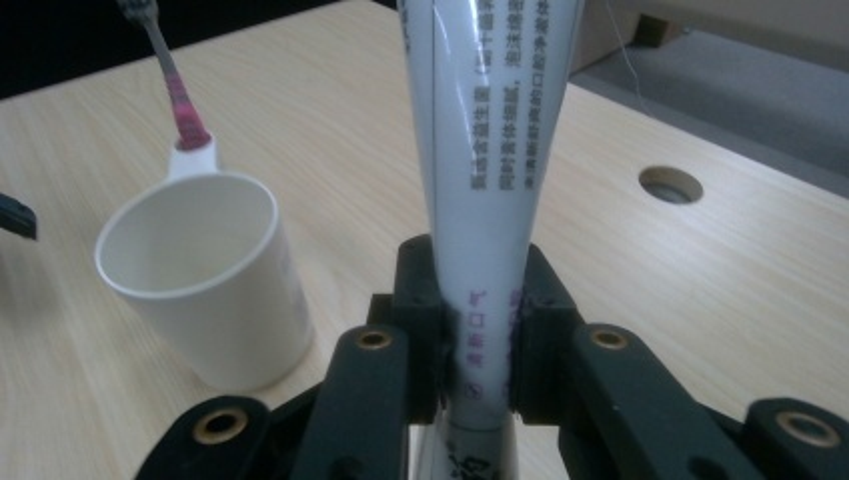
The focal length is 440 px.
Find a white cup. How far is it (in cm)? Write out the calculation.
Position in the image: (193, 259)
Opposite edges: (147, 195), (302, 353)
Span in the image = √((302 - 147)² + (353 - 195)²) = 221 px
Real span ≈ 11.3 cm
Distance from the camera = focal length × real span / span in the image = 440 × 11.3 / 221 = 22.5 cm
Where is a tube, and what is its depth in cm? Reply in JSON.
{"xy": [487, 47], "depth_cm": 5.8}
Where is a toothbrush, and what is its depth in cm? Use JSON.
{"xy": [199, 137], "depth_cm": 23.7}
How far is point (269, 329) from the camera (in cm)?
21.2
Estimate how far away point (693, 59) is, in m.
1.94
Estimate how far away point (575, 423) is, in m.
0.07
